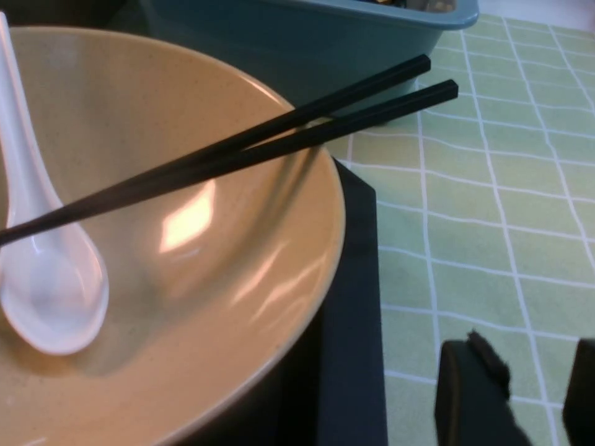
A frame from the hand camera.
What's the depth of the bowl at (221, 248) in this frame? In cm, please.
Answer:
About 23.6 cm
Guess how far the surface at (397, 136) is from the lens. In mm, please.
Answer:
About 347 mm
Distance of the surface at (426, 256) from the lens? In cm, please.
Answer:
About 27.2 cm
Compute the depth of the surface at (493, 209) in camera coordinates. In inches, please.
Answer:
About 12.0 in
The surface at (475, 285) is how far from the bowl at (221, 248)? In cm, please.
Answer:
About 12.0 cm
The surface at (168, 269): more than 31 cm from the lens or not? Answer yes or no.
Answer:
No
